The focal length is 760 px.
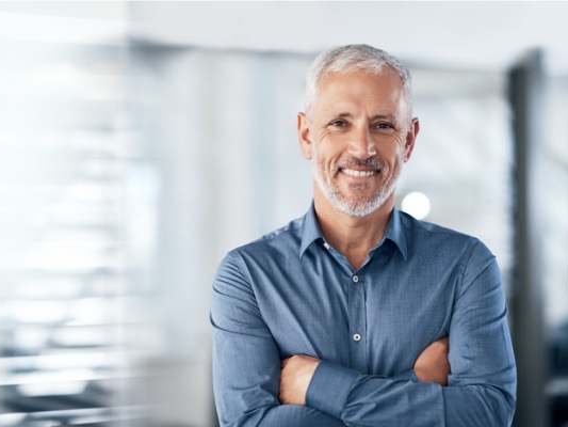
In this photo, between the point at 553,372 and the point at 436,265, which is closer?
the point at 436,265

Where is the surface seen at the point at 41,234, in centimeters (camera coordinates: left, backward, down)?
(101, -314, 9)

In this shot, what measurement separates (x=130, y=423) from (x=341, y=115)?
225cm

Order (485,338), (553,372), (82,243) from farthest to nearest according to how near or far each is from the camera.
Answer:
(553,372)
(82,243)
(485,338)

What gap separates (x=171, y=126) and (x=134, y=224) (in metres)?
0.46

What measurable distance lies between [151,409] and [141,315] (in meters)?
0.42

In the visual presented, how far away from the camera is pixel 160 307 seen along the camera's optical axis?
3.30 m

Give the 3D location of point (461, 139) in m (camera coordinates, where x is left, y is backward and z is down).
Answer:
(-0.88, -3.76, -0.37)

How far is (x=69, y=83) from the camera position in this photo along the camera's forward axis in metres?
3.19

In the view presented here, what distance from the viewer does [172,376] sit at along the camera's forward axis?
10.9 ft

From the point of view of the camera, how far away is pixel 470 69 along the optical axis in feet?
12.3

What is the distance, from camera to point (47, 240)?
10.3 feet

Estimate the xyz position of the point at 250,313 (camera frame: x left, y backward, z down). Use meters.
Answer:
(0.06, -1.45, 0.19)

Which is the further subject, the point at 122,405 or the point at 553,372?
the point at 553,372

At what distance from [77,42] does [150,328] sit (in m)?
1.25

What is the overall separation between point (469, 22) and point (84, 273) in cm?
215

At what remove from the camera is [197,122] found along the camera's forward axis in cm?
337

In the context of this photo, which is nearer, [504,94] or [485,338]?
[485,338]

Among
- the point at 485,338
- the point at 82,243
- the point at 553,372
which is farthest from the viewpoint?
the point at 553,372

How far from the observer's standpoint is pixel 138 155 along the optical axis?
10.8 feet

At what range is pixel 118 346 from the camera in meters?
3.23

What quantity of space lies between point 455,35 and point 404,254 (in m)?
2.42

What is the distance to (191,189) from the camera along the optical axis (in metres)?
3.35
